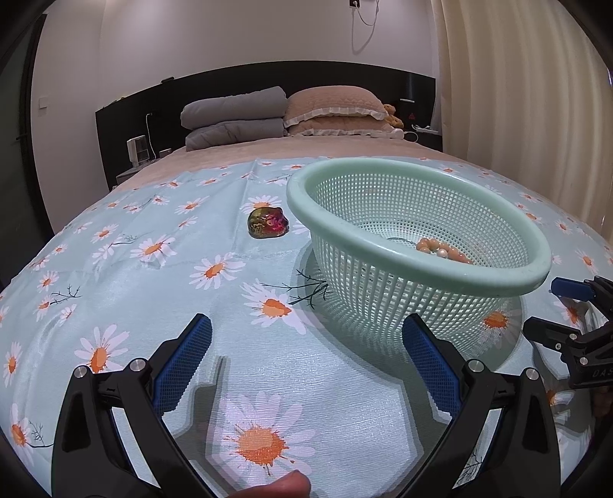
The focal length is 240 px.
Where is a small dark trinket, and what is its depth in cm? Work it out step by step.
Location: (264, 222)
Edge pixels: (247, 224), (288, 220)
Span in the image = sqrt((288 - 247)^2 + (224 - 220)^2) = 41 px
Real span ≈ 4.5 cm
Depth = focal length * real span / span in the image = 240 * 4.5 / 41 = 26.3 cm
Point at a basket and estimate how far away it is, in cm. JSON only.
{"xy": [364, 210], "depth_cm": 25.2}
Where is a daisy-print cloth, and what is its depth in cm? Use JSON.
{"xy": [288, 389], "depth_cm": 11.2}
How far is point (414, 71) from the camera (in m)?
1.453
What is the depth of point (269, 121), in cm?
121.8
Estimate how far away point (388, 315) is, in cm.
11.9
